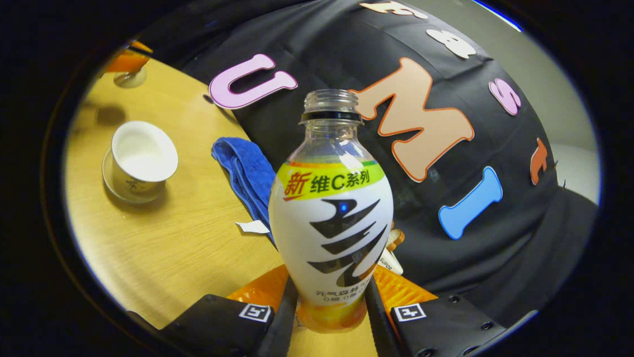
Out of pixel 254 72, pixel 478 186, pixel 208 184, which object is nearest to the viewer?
pixel 208 184

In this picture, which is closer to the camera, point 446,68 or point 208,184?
point 208,184

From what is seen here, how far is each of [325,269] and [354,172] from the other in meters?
0.045

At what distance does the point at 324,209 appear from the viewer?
60 mm

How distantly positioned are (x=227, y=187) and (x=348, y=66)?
53.7 centimetres

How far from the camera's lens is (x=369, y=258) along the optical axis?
0.066m

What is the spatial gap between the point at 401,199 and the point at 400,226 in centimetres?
9.9

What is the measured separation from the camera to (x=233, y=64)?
1.712 ft

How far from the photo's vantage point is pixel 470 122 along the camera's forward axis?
1.379ft

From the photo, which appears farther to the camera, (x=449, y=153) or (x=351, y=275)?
(x=449, y=153)

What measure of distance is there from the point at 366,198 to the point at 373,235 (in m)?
0.017

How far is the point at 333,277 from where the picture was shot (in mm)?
64

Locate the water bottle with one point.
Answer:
(331, 217)

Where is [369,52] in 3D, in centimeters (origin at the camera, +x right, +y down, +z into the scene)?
(16.5, -49.4, 45.6)

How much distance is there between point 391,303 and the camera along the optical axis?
0.214 ft

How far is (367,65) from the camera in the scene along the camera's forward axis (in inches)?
18.35

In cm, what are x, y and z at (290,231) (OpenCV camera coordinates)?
(-1.0, 2.3, 6.5)

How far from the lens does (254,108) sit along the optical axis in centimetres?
57.0
